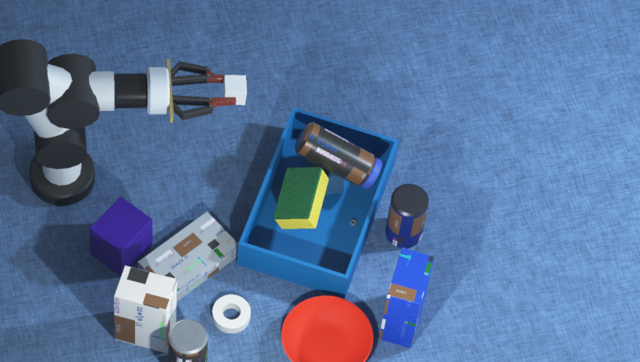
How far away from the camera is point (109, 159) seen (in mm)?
4195

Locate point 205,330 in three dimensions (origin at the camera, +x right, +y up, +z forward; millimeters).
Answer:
(-191, -251, 3898)

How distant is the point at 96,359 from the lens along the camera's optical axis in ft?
13.094

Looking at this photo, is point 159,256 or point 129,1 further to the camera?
point 129,1

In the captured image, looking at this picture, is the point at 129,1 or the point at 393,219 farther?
the point at 129,1

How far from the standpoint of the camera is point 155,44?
14.200ft

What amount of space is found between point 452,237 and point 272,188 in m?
0.333

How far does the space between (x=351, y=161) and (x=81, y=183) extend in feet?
1.575

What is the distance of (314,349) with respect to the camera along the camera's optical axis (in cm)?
402.3

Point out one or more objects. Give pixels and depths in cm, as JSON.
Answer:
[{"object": "sponge", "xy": [301, 197], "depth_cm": 405.9}, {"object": "jar", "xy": [338, 155], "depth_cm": 407.5}]

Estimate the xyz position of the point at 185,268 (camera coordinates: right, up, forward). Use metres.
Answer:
(-0.235, -0.152, 4.057)

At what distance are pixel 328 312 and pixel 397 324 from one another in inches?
5.39

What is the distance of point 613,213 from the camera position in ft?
13.797

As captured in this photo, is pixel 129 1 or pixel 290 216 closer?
pixel 290 216

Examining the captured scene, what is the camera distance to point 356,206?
13.697ft

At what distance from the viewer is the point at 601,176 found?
4243mm

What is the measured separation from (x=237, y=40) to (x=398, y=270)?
2.141 feet

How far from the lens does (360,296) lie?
4085 mm
